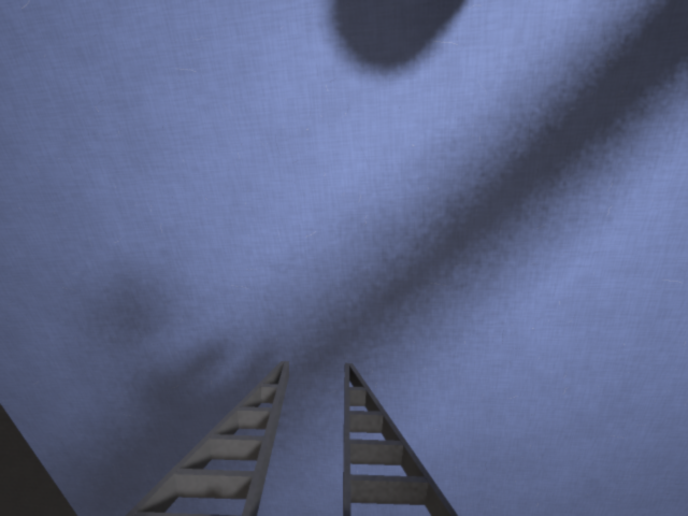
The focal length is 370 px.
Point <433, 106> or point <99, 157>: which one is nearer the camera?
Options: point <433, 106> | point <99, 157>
point <433, 106>

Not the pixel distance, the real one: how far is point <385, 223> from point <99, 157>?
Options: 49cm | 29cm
29cm

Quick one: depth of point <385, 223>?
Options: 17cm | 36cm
36cm

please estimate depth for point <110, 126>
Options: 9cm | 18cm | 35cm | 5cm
35cm

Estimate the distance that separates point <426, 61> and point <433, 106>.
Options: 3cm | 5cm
3cm

